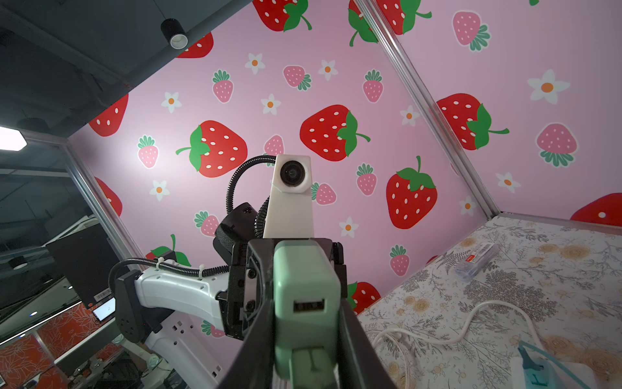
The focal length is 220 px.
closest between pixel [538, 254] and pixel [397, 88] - pixel [538, 254]
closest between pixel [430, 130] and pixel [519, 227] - pixel [519, 227]
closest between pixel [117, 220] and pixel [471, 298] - pixel [471, 298]
